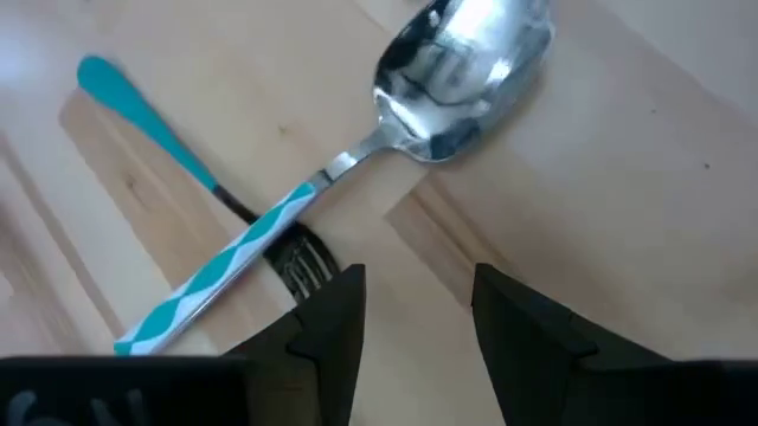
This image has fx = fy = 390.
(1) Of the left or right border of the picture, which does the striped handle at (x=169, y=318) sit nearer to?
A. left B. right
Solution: A
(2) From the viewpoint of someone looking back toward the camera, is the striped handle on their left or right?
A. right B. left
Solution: A
